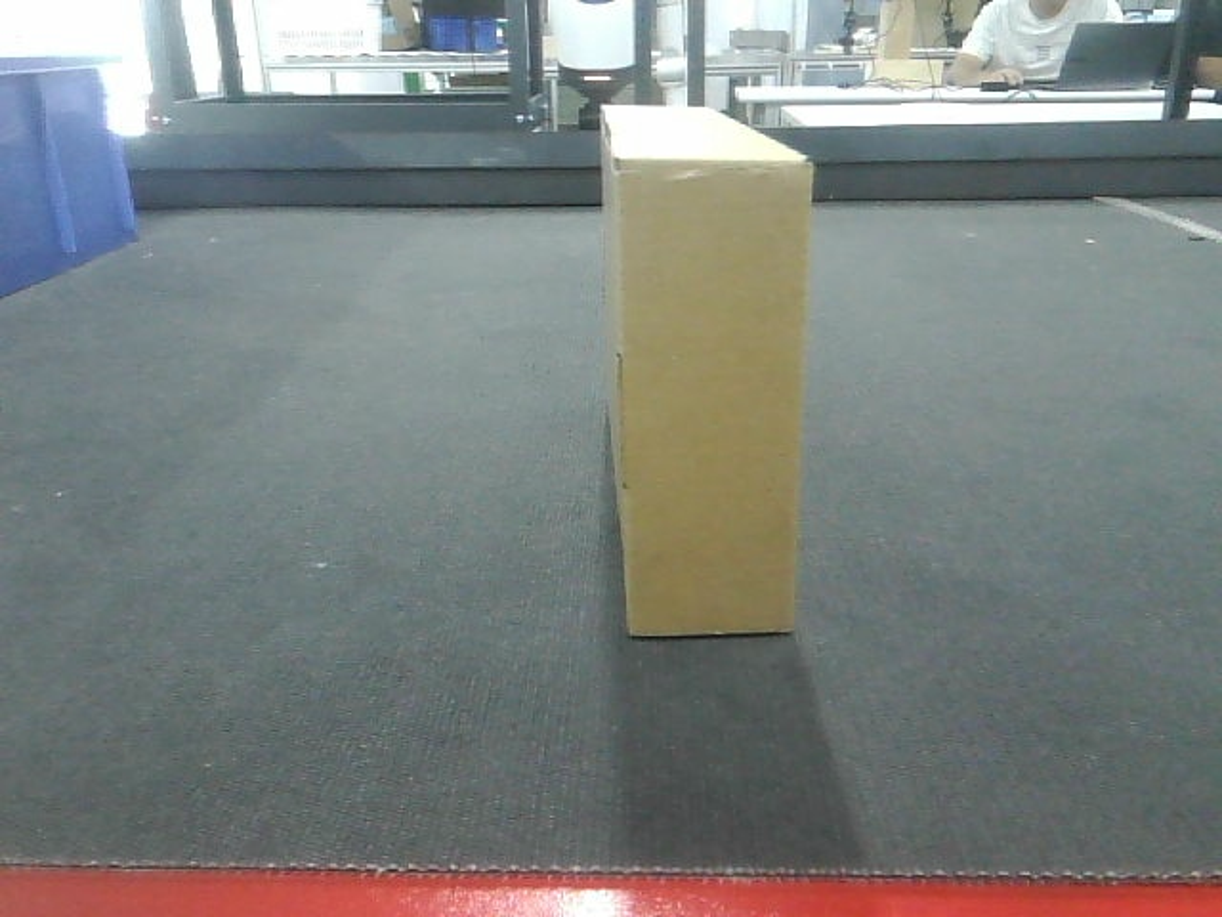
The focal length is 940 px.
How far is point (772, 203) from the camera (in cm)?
25.6
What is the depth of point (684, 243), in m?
0.259
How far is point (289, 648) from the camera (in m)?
0.319
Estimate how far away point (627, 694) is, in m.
0.292
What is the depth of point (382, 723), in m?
0.281
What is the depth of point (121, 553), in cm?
38.7
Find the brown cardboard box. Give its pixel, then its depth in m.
(709, 207), 0.256 m
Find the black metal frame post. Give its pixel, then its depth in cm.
(524, 113), 175.2 cm
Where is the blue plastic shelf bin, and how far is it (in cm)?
(67, 188), 80.2 cm
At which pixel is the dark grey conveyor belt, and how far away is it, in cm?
(312, 516), 40.7 cm
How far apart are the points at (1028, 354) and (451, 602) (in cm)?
42.3
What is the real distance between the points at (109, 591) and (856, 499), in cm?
30.4
